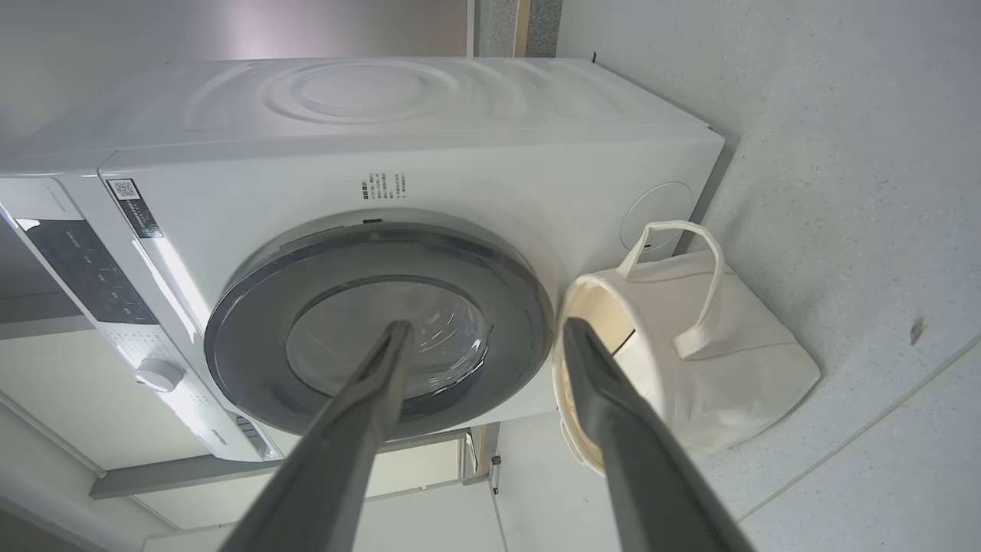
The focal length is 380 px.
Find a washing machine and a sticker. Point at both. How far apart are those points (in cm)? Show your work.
Washing machine: pixel (264, 205), depth ≈ 39.5 cm
Sticker: pixel (134, 208), depth ≈ 36.8 cm
Gap across the image ≈ 12.0 cm
Depth gap = 39.5 - 36.8 = 2.7 cm
Distance = √(gap across the image² + depth gap²) = √(12.0² + 2.7²) = 12.3 cm
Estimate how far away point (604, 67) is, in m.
0.76
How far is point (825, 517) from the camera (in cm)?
42.6
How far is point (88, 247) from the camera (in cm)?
39.0
